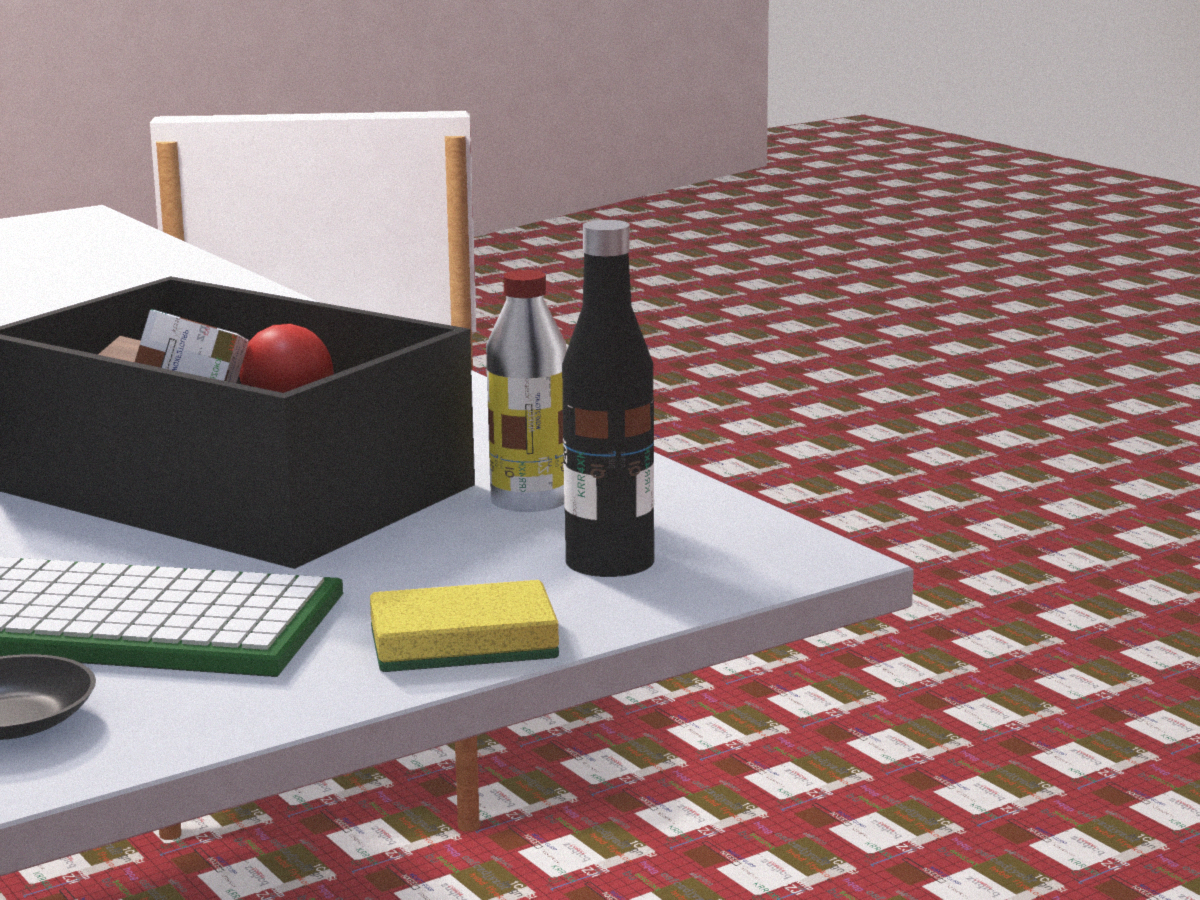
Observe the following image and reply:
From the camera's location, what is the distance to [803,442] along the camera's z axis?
432.3cm

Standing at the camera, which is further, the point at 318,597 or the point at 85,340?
the point at 85,340

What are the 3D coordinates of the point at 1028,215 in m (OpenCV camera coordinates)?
(1.183, -0.648, 6.180)

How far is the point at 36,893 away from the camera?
106.94 inches

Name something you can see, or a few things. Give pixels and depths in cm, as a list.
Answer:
- bottle [608,418]: 144.6 cm
- sponge [463,625]: 134.3 cm

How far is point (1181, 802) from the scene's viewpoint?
2.902 metres

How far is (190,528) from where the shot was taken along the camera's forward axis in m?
1.549

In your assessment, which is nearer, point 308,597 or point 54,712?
point 54,712

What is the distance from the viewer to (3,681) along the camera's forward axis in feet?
4.304

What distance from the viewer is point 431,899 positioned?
2.691 m

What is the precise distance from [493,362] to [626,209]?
478.0cm

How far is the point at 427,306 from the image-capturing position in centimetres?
303.5

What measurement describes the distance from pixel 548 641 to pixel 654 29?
519.2cm

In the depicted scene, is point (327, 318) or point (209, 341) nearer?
point (209, 341)

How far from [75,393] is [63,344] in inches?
4.73

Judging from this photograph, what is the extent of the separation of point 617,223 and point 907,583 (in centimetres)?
30.9

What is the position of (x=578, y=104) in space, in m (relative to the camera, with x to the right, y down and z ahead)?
(-0.060, -0.958, 6.205)

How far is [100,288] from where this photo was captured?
2232mm
